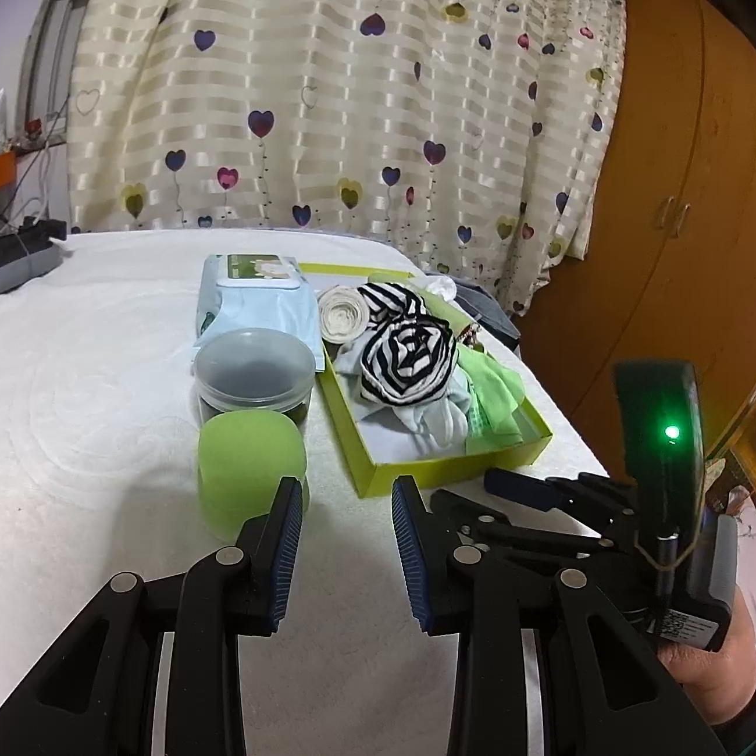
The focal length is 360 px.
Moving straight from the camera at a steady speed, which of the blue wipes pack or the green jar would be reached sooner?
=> the green jar
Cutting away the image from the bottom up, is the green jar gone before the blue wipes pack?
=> yes
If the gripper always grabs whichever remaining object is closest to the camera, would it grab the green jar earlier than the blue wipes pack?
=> yes
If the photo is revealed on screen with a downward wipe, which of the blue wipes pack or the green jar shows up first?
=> the blue wipes pack
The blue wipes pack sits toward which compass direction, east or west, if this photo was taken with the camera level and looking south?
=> east
